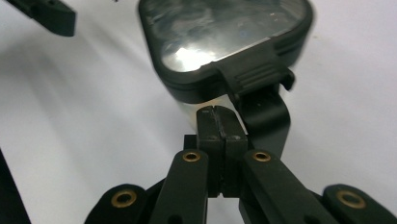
Question: The point at (53, 59) farther than the point at (342, 121) by?
Answer: Roughly 10.2 cm.

Question: At what distance from the camera does the point at (267, 164) appear?
Answer: Roughly 6.6 cm.

Question: I'd like to know which is nearer the camera: the point at (154, 56) or the point at (344, 58).
Answer: The point at (154, 56).

Question: How much further from the lens than the point at (280, 120) is the point at (71, 111)?
Answer: Roughly 12.1 cm.

Question: how far apart the point at (71, 111) and the point at (154, 56)
Answer: Roughly 15.4 cm.

